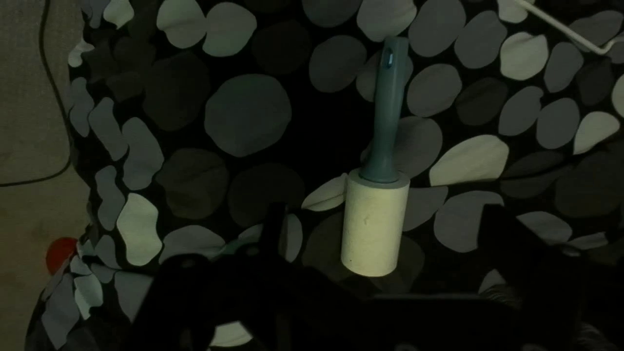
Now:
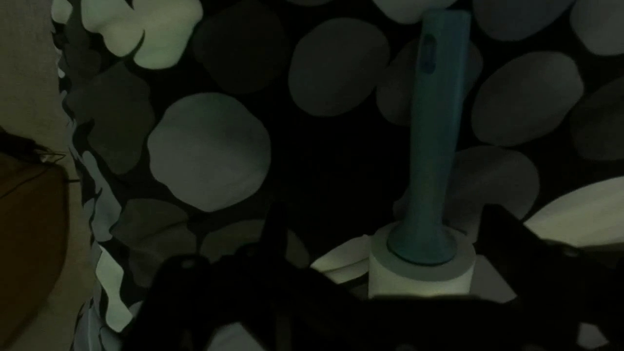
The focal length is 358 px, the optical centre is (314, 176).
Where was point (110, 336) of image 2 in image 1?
[130, 273]
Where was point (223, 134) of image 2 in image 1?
[260, 101]
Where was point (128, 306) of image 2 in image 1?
[162, 237]
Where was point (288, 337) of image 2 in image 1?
on the gripper
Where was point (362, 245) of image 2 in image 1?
[341, 180]
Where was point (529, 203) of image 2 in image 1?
[438, 150]
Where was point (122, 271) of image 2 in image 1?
[156, 210]
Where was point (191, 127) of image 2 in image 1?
[238, 96]
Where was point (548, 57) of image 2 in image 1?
[444, 67]
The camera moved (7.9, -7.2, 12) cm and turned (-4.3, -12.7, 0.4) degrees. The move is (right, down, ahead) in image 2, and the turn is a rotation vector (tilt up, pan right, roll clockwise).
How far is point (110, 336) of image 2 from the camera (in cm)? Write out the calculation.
Match in image 1: (130, 273)
Lens distortion: small
With the camera's turn undone = (130, 273) rotated by (4.3, 12.7, -0.4) degrees = (224, 239)
Parallax in x = 224 - 110 = 114 px
Pixels from centre = 224 - 314 = -90 px
Depth = (focal length * move right - pixels from centre * move ahead) / parallax = (358 * 7.9 - (-90) * 12) / 114 = (2828.2 - (-1080)) / 114 = 3908.2 / 114 = 34.3 cm
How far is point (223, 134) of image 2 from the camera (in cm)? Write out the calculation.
Match in image 1: (260, 101)
Lens distortion: small
With the camera's turn undone = (260, 101) rotated by (4.3, 12.7, -0.4) degrees = (339, 73)
Parallax in x = 339 - 223 = 116 px
Pixels from centre = 339 - 314 = 25 px
Depth = (focal length * move right - pixels from centre * move ahead) / parallax = (358 * 7.9 - 25 * 12) / 116 = (2828.2 - 300) / 116 = 2528.2 / 116 = 21.8 cm
